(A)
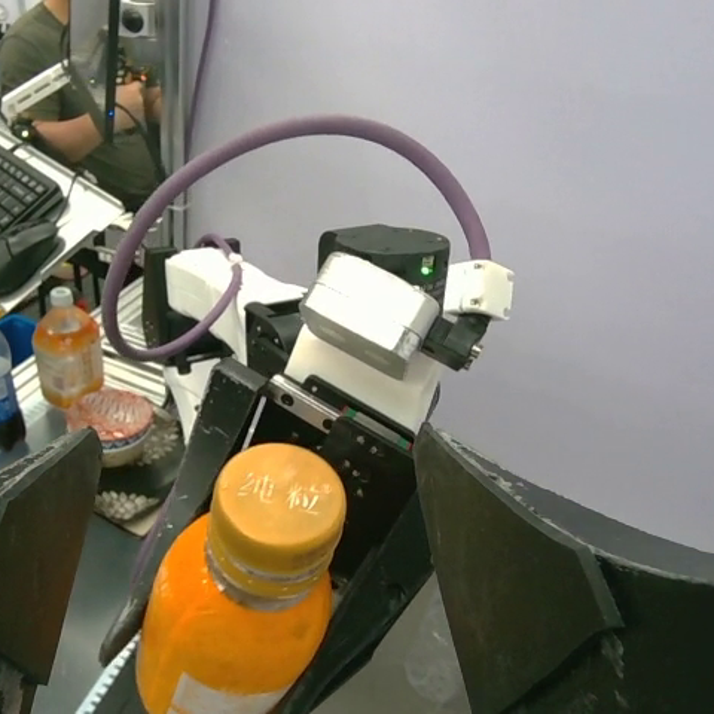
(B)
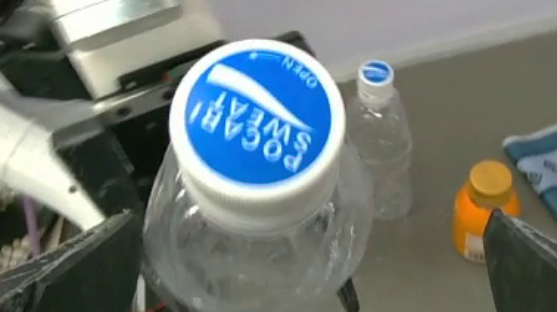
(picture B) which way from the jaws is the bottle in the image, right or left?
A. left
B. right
B
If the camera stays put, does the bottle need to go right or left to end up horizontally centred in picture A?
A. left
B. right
B
